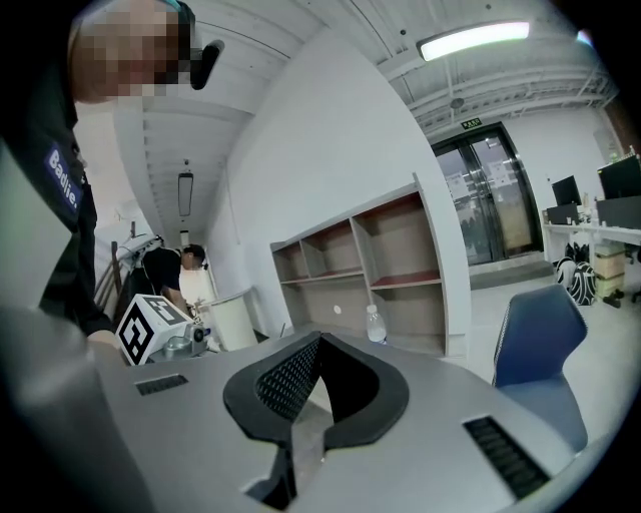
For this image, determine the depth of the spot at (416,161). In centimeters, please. I'd estimate 44.6 cm.
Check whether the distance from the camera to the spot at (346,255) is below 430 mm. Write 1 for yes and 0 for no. 0
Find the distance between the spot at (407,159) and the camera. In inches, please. Looks like 18.3 in.
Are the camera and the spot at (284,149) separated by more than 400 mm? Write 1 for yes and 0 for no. 1
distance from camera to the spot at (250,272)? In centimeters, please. Approximately 155.1 cm.
